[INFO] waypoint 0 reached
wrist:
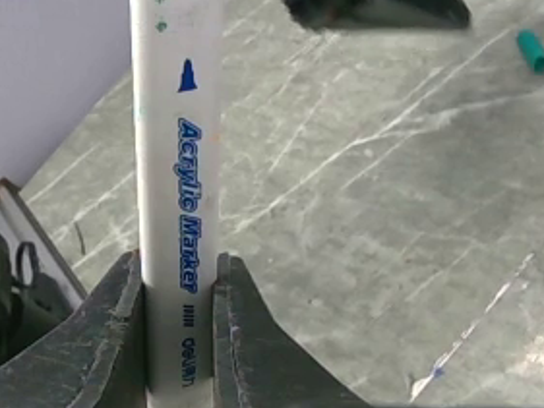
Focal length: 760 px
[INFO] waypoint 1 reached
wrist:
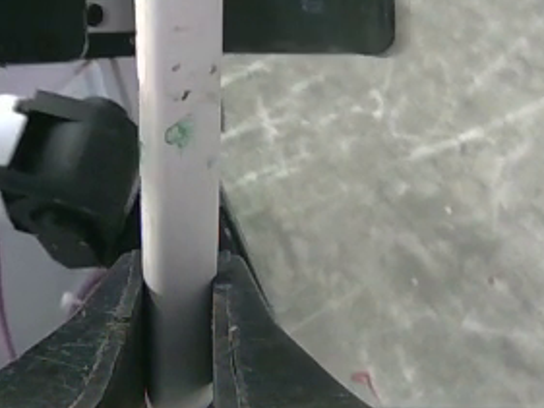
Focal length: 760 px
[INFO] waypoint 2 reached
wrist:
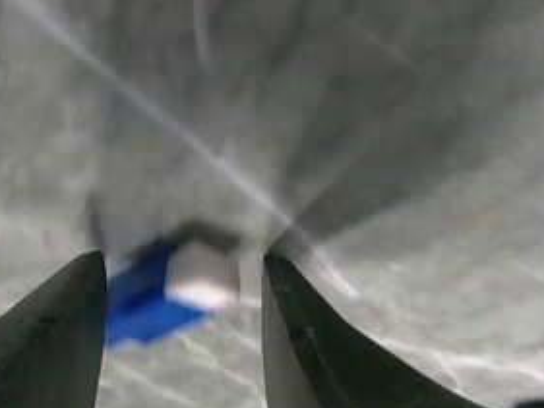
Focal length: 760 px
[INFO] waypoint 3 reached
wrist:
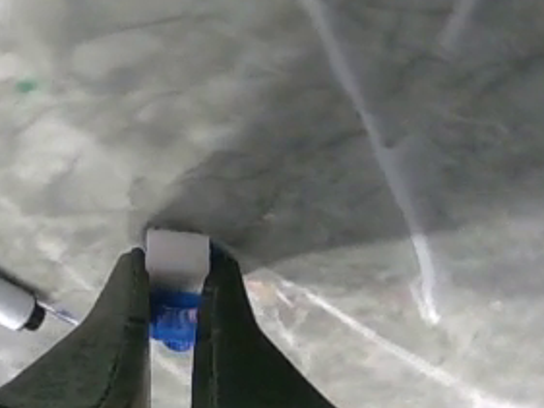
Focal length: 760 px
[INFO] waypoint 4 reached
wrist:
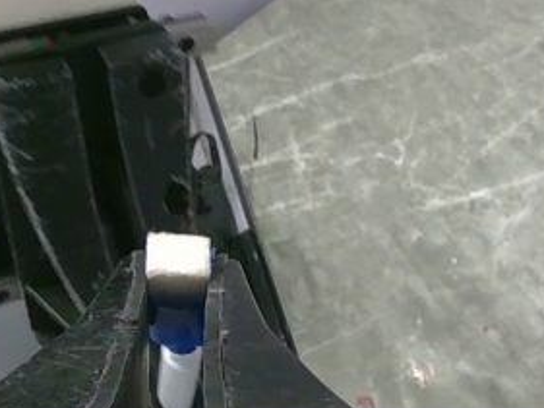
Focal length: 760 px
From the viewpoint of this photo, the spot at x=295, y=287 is 54.5 cm away.
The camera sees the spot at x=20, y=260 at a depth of 21.8 cm.
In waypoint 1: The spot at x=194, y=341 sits 12.9 cm from the camera.
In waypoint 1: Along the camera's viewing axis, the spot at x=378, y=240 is 44.5 cm out.
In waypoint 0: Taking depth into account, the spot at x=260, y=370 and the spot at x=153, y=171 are 3.9 cm apart.
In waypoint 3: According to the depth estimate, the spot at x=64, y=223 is 14.9 cm from the camera.
